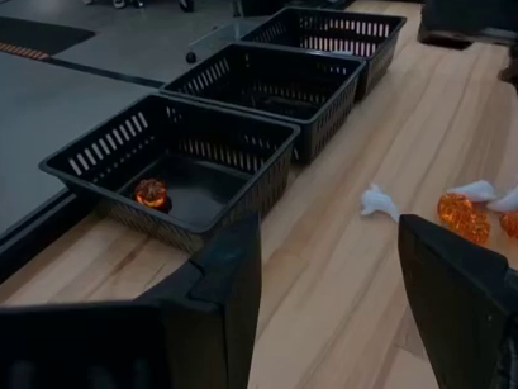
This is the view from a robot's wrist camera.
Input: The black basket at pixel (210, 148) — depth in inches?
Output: 13.7
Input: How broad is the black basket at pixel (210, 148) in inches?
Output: 6.2
